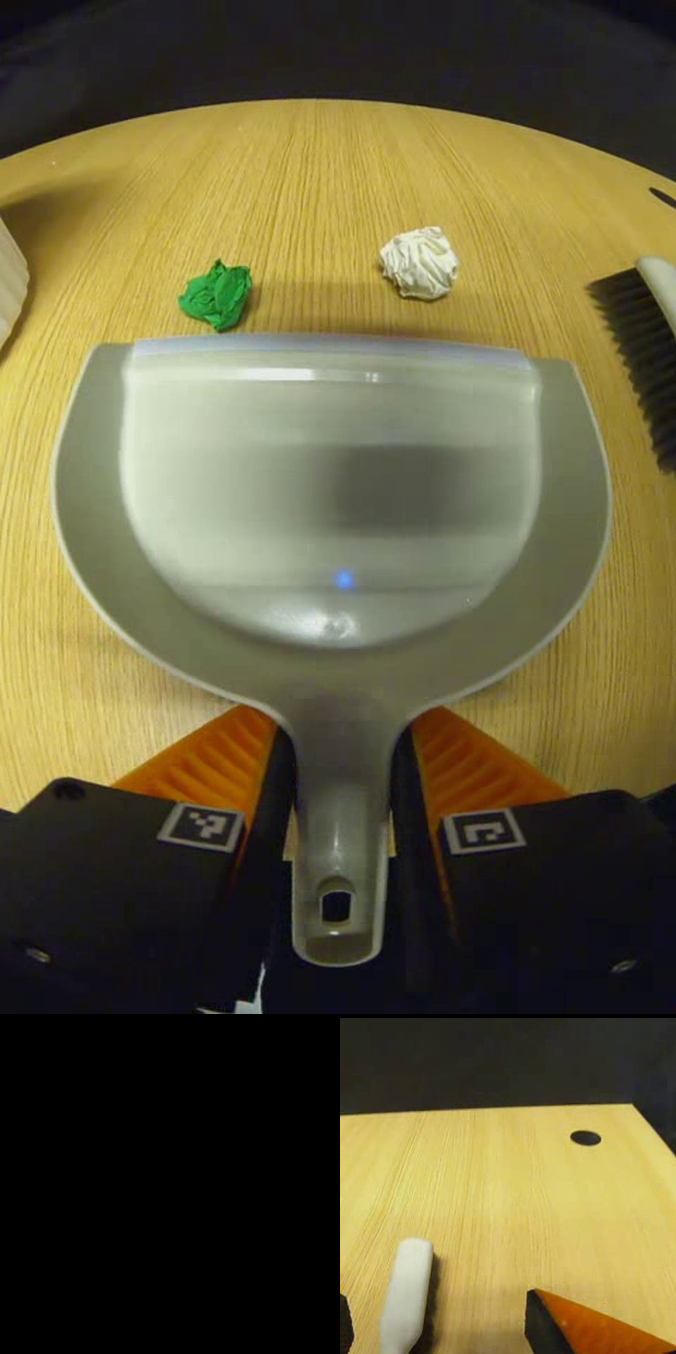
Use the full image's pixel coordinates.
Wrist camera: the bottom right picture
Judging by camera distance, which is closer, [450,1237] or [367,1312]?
[367,1312]

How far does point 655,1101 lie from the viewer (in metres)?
0.63

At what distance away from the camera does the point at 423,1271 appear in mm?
276

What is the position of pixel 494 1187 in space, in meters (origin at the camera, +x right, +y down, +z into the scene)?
(-0.017, 0.003, 0.437)

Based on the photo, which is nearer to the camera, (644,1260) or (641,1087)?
(644,1260)

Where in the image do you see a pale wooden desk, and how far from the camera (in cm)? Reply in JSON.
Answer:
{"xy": [510, 1202], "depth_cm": 41.6}

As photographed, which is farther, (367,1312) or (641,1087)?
(641,1087)

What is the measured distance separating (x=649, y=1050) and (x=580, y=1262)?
457 mm

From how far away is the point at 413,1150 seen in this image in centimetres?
50.6

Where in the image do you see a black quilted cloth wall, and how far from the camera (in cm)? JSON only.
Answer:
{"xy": [487, 1027], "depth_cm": 50.4}

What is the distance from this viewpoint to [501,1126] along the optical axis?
571mm

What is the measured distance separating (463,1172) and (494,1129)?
0.437ft

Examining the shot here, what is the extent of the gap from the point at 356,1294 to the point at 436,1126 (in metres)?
0.36

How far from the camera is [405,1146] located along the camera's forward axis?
0.52 metres

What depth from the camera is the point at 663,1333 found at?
0.867 feet

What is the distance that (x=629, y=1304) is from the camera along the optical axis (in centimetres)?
29.5

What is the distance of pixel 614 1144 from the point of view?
52.7 centimetres

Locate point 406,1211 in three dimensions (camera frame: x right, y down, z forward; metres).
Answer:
(-0.117, 0.035, 0.395)

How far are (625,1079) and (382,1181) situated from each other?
1.529 ft
